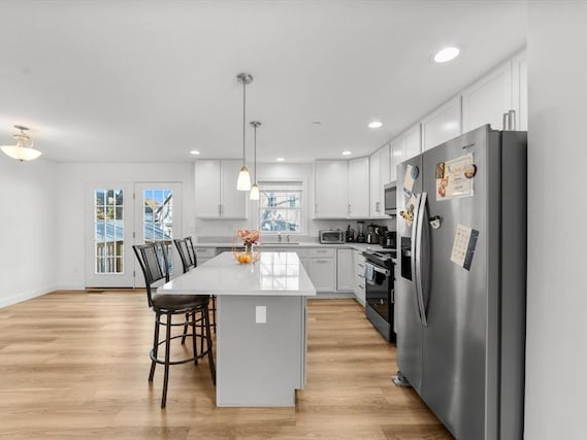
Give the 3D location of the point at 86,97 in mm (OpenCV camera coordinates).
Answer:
(-1778, -1051, 2684)

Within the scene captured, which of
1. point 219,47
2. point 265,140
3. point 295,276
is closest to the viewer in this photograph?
point 219,47

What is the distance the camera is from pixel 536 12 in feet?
5.07

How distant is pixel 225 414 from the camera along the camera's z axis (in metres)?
2.08

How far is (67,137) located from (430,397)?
4647mm

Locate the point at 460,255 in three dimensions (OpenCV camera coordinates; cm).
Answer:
(87, 18, 173)

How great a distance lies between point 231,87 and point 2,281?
14.7ft

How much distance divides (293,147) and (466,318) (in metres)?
3.35

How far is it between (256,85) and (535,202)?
1.97 meters

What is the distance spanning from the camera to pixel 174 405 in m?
2.17

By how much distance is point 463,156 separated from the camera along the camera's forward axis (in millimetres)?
1721

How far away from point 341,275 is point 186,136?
3036 mm

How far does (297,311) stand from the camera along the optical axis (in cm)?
216

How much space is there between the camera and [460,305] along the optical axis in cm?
175

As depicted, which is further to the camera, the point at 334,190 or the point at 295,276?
the point at 334,190

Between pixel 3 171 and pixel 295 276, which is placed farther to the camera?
pixel 3 171

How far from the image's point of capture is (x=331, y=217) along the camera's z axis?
5.37 m

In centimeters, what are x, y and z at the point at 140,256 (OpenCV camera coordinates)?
(-115, 27, 238)

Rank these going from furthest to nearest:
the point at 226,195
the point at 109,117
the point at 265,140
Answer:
the point at 226,195 > the point at 265,140 > the point at 109,117

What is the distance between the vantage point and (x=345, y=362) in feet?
9.32

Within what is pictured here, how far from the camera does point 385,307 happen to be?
11.1 ft

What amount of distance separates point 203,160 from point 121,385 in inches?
146

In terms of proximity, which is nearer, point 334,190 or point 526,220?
point 526,220
